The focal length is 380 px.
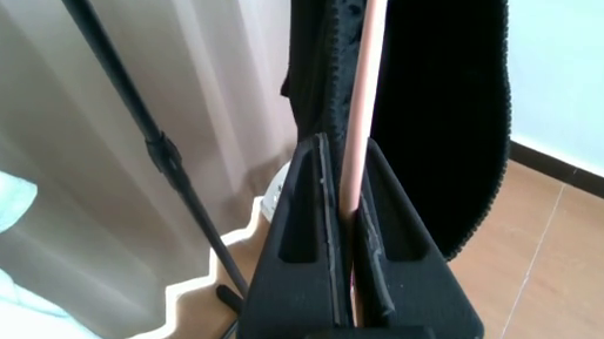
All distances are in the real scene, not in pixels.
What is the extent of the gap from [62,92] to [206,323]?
81.8 centimetres

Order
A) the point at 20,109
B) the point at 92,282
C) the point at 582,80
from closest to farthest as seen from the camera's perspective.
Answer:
1. the point at 20,109
2. the point at 92,282
3. the point at 582,80

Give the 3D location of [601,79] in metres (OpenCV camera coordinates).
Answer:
(0.853, -0.258, 1.048)

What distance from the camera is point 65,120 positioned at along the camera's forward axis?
0.61 m

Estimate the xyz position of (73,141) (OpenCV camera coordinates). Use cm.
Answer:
(-39.0, -4.9, 64.7)

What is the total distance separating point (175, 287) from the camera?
3.877ft

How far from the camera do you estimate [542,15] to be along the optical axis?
104.0 cm

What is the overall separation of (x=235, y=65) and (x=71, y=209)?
0.47 m

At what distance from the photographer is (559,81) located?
3.710 feet

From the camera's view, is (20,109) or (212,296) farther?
(212,296)

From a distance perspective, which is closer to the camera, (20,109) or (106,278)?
(20,109)

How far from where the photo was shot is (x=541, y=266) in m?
1.13

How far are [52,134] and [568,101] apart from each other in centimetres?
136.2

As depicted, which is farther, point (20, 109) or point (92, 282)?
point (92, 282)

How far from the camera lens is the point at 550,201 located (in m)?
1.27

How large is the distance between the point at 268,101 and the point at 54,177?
571 mm

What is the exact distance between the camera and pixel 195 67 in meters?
0.80

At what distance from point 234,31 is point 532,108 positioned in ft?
3.36

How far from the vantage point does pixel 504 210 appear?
4.163 feet

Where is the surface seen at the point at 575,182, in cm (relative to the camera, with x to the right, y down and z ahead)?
(95.1, 4.5, 129.0)

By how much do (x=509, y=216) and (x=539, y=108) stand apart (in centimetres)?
37.5

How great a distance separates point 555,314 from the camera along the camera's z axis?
1030 millimetres

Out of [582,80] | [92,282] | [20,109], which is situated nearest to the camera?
[20,109]
